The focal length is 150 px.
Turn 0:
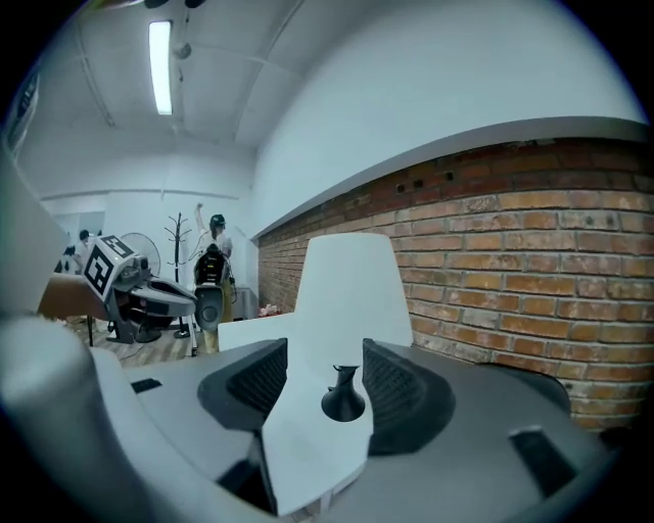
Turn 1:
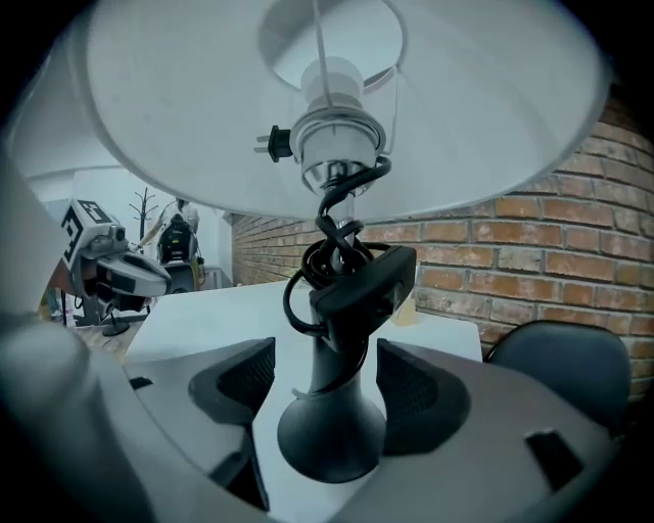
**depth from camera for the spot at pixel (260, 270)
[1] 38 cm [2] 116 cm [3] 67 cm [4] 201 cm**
[2]

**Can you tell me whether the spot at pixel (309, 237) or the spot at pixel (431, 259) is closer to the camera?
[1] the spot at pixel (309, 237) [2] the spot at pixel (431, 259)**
[2]

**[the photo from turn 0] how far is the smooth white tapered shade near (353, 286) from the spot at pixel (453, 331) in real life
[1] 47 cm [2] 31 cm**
[1]

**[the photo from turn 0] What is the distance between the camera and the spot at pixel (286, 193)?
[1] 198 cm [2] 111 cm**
[2]

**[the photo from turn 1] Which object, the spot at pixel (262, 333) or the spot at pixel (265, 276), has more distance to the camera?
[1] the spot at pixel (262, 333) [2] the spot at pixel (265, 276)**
[2]

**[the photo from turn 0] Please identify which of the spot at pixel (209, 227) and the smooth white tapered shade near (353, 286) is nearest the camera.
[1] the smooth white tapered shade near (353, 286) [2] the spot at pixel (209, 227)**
[1]

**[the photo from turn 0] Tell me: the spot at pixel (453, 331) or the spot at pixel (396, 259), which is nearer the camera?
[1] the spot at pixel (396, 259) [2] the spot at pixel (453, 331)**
[2]

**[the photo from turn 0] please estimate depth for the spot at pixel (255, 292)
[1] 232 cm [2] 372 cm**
[1]

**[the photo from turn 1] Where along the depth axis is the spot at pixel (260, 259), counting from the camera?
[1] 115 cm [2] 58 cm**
[1]

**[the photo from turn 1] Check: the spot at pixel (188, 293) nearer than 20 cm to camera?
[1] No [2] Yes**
[1]

